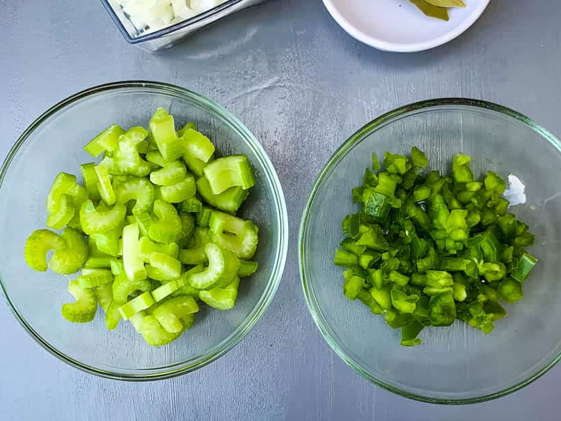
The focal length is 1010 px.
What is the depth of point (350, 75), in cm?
53.8
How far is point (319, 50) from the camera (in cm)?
53.9
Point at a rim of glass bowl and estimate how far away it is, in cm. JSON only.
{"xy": [417, 109], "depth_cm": 50.0}
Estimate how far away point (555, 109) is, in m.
0.544
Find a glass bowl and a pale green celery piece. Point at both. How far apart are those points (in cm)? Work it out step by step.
Glass bowl: pixel (543, 290), depth ≈ 50.8 cm
Pale green celery piece: pixel (132, 254), depth ≈ 47.0 cm
Offset across the image ≈ 20.2 cm
Depth offset = 50.8 - 47.0 = 3.8 cm
Distance = sqrt(offset across the image^2 + depth offset^2) = sqrt(20.2^2 + 3.8^2) = 20.6 cm
